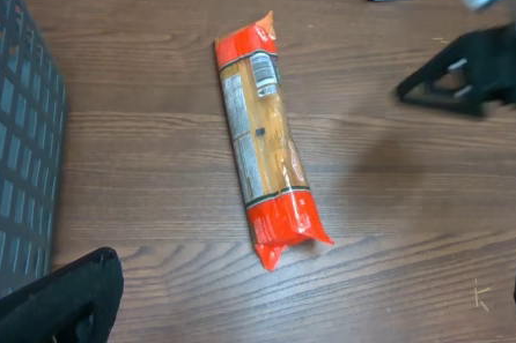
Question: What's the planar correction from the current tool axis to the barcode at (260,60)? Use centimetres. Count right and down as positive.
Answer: [-6.3, 4.7]

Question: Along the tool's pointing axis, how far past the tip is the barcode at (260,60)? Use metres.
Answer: 0.379

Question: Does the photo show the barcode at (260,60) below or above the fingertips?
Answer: above

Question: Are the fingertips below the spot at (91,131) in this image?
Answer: yes

